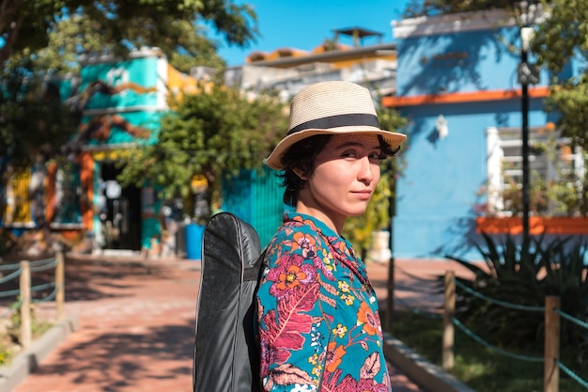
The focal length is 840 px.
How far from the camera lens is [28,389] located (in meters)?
7.25

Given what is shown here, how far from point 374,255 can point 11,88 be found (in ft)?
33.6

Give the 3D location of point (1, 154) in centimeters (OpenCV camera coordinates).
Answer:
(-744, -105, 2145)

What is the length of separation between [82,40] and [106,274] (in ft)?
55.4

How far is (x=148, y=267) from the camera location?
19250 mm

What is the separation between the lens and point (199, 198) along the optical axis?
1991cm

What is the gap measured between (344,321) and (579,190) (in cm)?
1675

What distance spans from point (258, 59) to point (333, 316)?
4253 cm

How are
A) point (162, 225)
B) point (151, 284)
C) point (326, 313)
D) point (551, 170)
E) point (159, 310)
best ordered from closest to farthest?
point (326, 313) < point (159, 310) < point (151, 284) < point (551, 170) < point (162, 225)

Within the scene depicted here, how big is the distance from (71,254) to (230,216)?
21.7 metres

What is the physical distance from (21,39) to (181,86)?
30.4 feet

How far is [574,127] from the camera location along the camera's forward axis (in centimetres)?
800

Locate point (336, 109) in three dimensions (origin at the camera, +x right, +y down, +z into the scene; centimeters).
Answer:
(11, -23, 223)

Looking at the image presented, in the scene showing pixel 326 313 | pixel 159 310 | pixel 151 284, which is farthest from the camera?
pixel 151 284

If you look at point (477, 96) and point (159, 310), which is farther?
point (477, 96)

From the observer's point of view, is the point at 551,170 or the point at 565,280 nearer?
the point at 565,280

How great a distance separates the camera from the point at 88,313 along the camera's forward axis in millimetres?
11898

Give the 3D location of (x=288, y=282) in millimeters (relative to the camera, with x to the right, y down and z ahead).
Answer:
(-12, 201, 1960)

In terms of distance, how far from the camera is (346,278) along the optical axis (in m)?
2.10

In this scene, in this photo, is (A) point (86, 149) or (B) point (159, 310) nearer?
(B) point (159, 310)

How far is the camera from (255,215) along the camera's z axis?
817 inches

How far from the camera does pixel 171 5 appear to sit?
1218 cm

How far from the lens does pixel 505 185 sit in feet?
62.5
